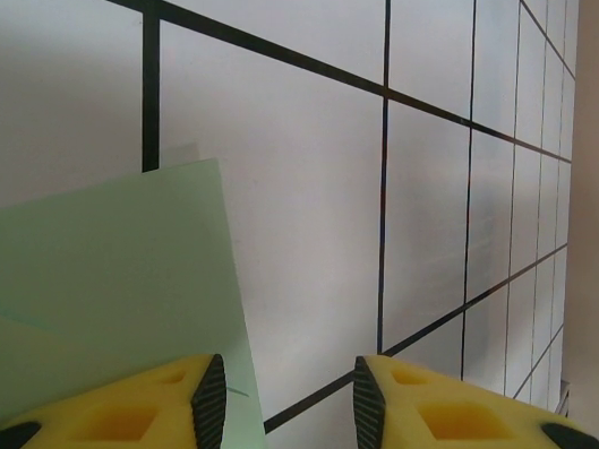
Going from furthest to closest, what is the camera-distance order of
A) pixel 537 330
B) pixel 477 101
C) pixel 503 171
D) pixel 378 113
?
pixel 537 330
pixel 503 171
pixel 477 101
pixel 378 113

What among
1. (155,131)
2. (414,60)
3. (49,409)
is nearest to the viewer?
(49,409)

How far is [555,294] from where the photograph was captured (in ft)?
1.648

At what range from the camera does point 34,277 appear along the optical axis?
0.071 meters

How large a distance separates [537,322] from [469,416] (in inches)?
16.08

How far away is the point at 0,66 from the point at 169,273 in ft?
0.156

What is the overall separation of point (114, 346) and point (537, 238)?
0.406 metres

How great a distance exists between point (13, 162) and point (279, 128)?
0.215ft

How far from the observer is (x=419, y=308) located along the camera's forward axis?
0.657 feet

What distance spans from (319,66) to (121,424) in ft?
0.343

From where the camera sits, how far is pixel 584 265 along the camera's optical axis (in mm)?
607

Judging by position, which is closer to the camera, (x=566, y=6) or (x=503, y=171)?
(x=503, y=171)

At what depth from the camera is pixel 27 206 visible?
2.75 inches

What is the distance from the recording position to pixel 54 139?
7.3cm

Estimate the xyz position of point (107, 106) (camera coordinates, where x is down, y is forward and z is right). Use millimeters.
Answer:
(-22, 80, -35)

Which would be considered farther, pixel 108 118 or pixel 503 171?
pixel 503 171

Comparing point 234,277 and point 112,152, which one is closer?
point 112,152

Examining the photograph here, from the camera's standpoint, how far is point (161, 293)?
9.1 cm

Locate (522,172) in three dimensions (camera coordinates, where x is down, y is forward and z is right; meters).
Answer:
(-0.040, 0.348, 0.171)

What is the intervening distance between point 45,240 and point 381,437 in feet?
0.211

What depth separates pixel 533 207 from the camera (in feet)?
1.279

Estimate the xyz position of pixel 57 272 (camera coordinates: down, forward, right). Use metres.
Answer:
(0.008, 0.074, -0.041)

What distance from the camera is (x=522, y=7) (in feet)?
1.051
